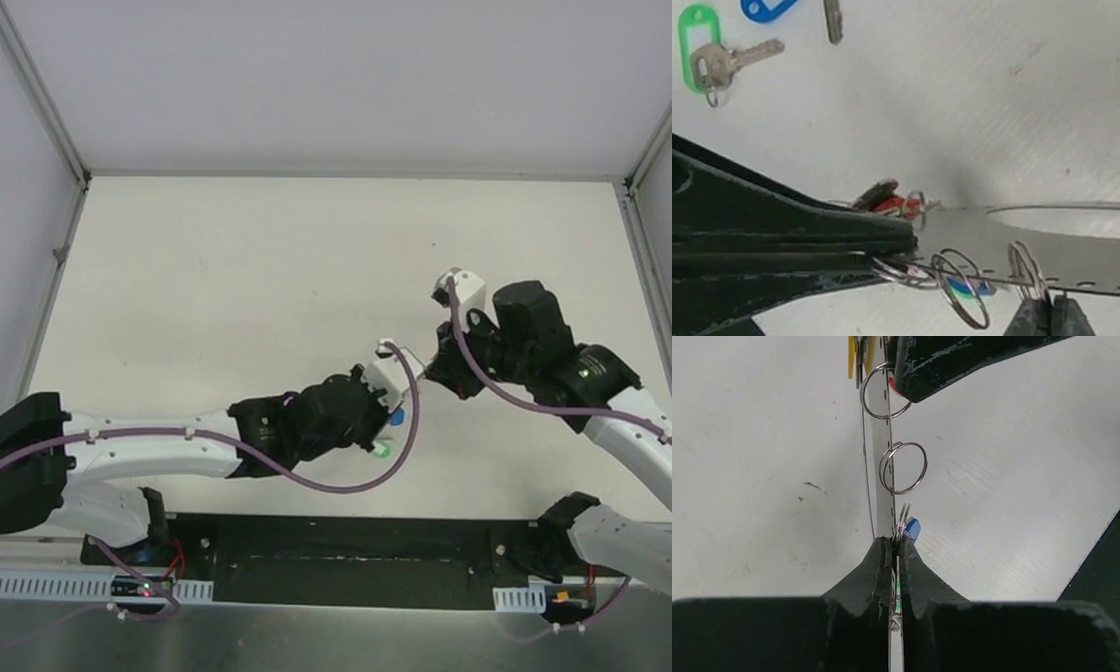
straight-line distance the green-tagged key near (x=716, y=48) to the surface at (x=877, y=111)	4.0 inches.
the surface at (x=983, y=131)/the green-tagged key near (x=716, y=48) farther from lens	The green-tagged key near (x=716, y=48).
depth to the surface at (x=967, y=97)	13.3 inches.
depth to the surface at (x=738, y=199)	6.5 inches.
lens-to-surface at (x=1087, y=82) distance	12.3 inches.
